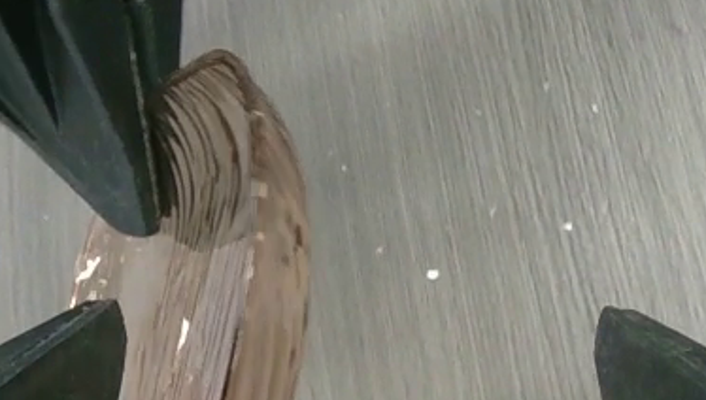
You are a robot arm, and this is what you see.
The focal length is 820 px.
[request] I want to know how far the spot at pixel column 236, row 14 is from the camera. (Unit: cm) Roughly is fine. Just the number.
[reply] 44
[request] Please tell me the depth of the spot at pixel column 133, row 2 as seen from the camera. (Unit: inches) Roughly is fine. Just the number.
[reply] 8
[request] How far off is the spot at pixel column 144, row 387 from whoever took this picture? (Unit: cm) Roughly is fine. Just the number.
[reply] 21
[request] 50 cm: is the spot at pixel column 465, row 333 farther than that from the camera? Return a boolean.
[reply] false
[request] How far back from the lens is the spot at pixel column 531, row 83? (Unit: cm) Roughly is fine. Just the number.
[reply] 35
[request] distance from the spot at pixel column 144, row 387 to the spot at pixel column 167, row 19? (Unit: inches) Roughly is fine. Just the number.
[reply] 4
